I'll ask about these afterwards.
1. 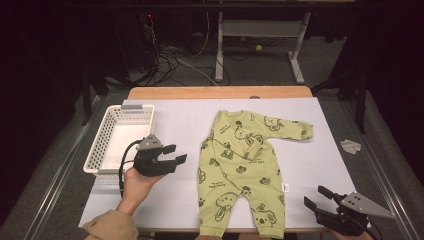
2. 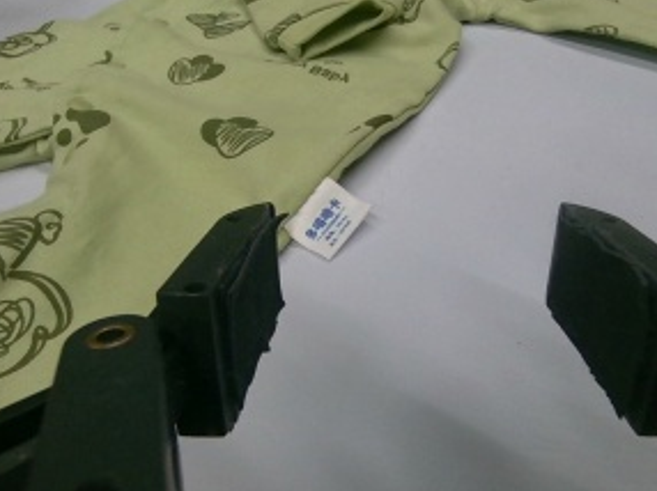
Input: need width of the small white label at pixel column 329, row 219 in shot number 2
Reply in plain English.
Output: The small white label at pixel column 329, row 219 in shot number 2: about 0.020 metres.
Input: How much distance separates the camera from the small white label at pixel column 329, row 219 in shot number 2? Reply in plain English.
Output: About 0.174 metres from the camera.
